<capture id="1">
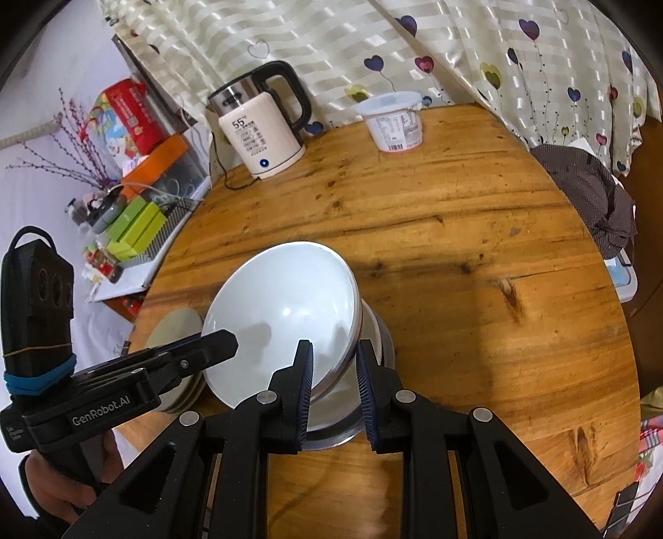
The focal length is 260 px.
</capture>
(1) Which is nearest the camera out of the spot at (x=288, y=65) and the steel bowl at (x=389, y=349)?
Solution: steel bowl at (x=389, y=349)
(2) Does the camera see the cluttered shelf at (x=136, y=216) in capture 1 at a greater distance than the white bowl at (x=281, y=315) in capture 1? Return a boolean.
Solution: true
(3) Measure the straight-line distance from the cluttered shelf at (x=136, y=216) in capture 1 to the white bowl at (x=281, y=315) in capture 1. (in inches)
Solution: 26.4
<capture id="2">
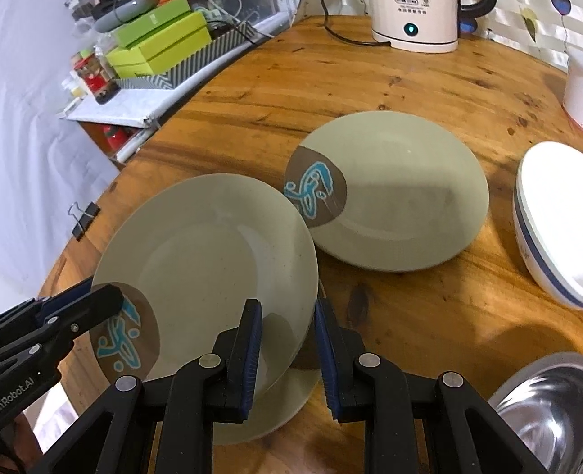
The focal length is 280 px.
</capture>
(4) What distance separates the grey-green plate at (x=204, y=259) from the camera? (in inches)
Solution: 6.5
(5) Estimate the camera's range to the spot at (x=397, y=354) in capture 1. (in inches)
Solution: 7.9
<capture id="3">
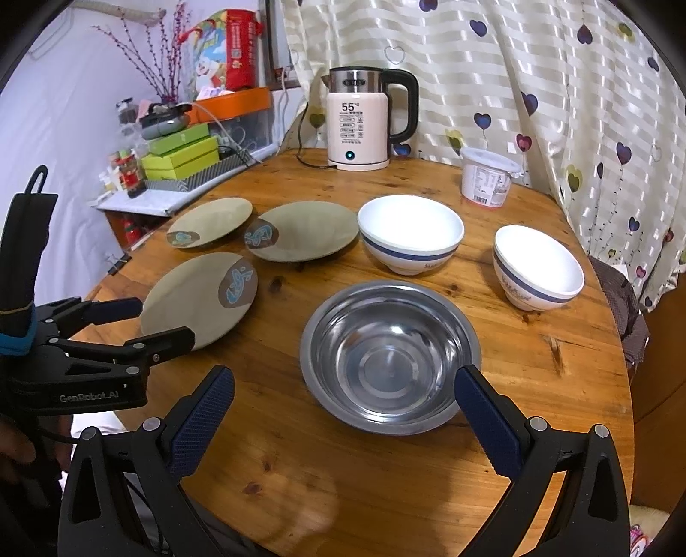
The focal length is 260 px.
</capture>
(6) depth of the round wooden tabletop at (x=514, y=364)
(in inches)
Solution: 7.8
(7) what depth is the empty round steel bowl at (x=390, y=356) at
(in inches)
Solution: 8.4
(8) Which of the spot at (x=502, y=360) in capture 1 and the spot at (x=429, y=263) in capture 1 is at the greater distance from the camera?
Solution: spot at (x=429, y=263) in capture 1
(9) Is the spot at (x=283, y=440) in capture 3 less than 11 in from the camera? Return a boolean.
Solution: true
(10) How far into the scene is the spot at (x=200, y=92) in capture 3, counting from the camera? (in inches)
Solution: 21.7
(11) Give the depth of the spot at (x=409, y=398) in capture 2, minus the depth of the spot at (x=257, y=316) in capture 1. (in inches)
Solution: -4.9
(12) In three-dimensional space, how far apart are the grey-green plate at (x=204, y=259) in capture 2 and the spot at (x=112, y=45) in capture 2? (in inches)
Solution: 29.1
